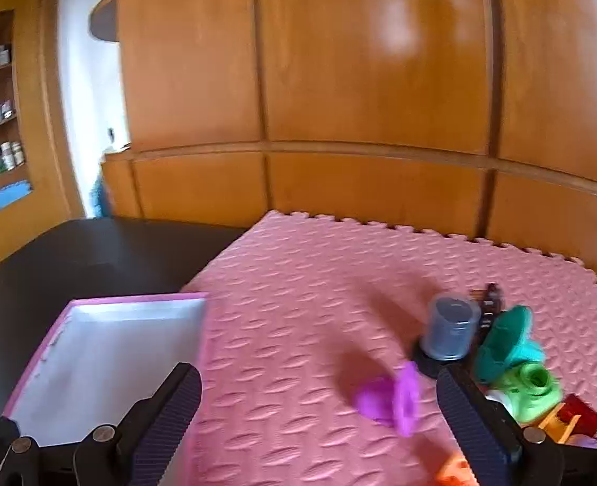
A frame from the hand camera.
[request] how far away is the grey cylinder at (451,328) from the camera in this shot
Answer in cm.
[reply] approximately 23.0cm
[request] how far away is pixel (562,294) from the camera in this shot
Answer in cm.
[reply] approximately 32.7cm
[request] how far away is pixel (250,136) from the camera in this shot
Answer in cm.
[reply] approximately 56.2cm
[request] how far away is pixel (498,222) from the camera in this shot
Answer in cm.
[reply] approximately 45.0cm
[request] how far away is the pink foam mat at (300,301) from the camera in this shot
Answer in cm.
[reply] approximately 35.7cm
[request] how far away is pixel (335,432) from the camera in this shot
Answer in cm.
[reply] approximately 21.1cm
